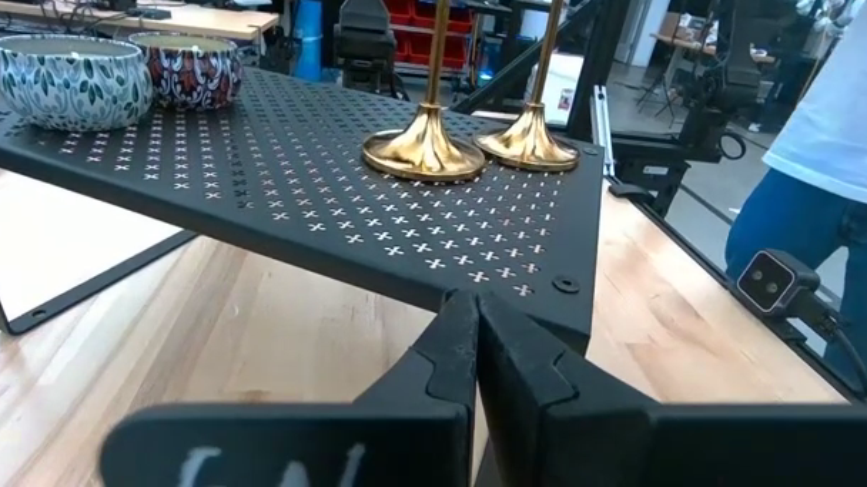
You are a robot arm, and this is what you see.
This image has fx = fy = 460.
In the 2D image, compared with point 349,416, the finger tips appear higher.
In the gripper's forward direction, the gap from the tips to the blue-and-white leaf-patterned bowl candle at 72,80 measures 12 cm.
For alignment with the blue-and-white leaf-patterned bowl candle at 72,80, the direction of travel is left.
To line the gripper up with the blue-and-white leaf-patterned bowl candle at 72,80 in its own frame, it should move 18 cm left and 5 cm up.
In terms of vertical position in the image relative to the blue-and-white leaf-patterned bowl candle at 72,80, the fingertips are further down.
